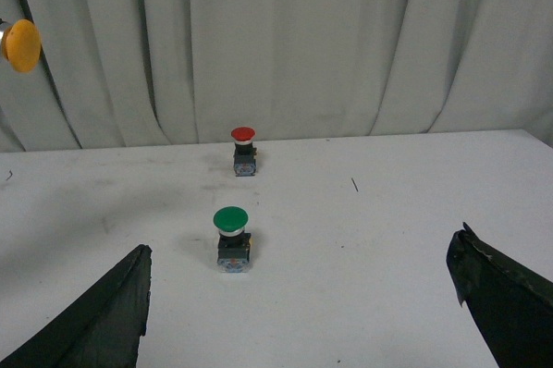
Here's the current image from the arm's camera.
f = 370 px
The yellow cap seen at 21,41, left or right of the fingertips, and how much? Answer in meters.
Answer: 0.200 meters to the left
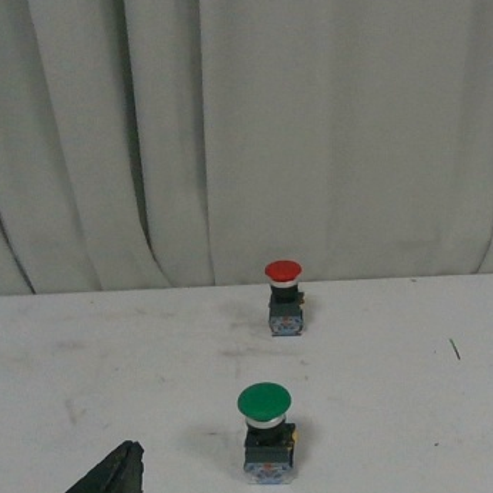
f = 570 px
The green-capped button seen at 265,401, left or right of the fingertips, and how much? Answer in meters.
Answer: 0.037 meters to the left
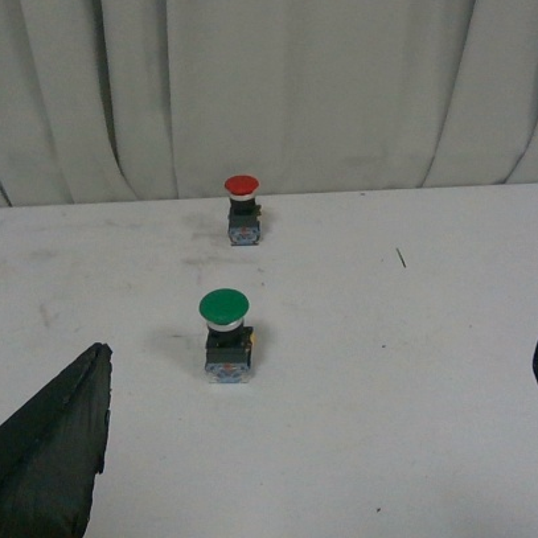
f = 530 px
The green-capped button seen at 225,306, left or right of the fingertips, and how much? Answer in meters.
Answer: 0.037 meters to the left
